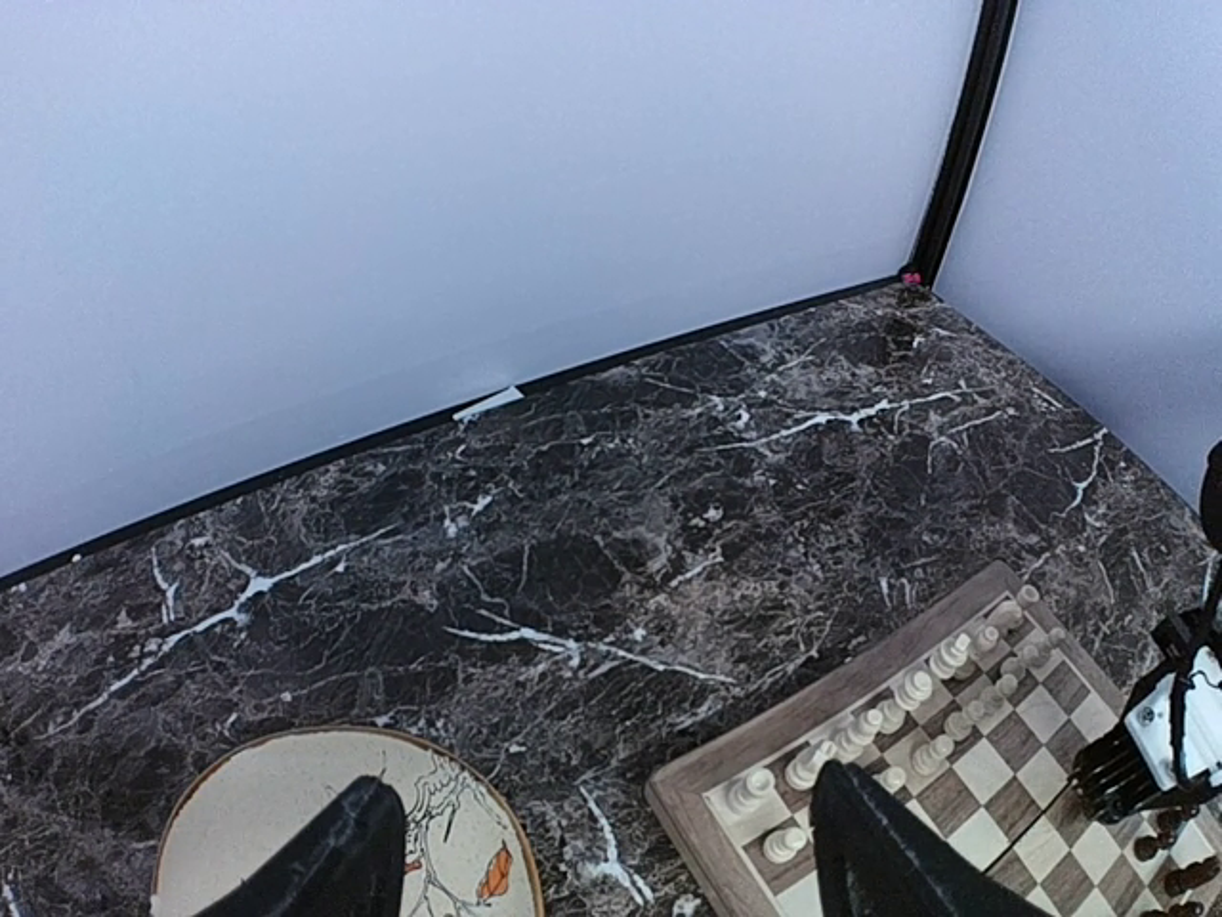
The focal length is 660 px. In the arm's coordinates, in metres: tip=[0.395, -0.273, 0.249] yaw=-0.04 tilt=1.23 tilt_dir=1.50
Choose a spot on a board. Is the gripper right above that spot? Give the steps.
Board: pixel (999, 797)
Going straight down, the gripper lands: below the picture
Error right in the picture: about 0.226 m
Error up in the picture: about 0.043 m
Picture right, in the arm's axes = (cos(yaw), sin(yaw)) = (cos(-0.04), sin(-0.04)) = (0.999, -0.040)
Picture up, in the arm's axes = (-sin(yaw), cos(yaw)) = (0.040, 0.999)
Move = error right * picture right + error up * picture up = 0.226 * (0.999, -0.040) + 0.043 * (0.040, 0.999) = (0.227, 0.034) m
Target = tip + move = (0.395, -0.273) + (0.227, 0.034) = (0.622, -0.239) m
Length of the move = sqrt(0.227^2 + 0.034^2) = 0.230 m
Lined up (within 0.02 m)? 0.230 >= 0.02, so no
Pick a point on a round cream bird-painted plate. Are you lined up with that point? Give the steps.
Round cream bird-painted plate: pixel (468, 868)
Going straight down, the gripper lands: below the picture
Error right in the picture: about -0.050 m
Error up in the picture: about 0.030 m
Picture right, in the arm's axes = (cos(yaw), sin(yaw)) = (cos(-0.04), sin(-0.04)) = (0.999, -0.040)
Picture up, in the arm's axes = (-sin(yaw), cos(yaw)) = (0.040, 0.999)
Move = error right * picture right + error up * picture up = -0.050 * (0.999, -0.040) + 0.030 * (0.040, 0.999) = (-0.049, 0.032) m
Target = tip + move = (0.395, -0.273) + (-0.049, 0.032) = (0.346, -0.241) m
Length of the move = sqrt((-0.049)^2 + 0.032^2) = 0.059 m
Lined up (within 0.02 m)? 0.059 >= 0.02, so no
